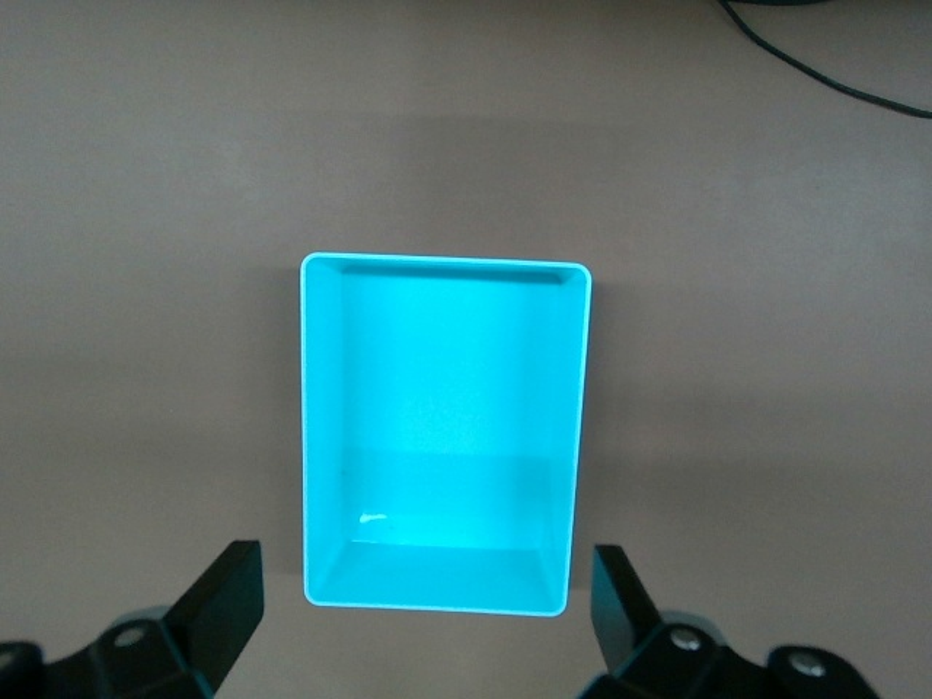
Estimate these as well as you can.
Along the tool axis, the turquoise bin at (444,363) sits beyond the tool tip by 0.398m.
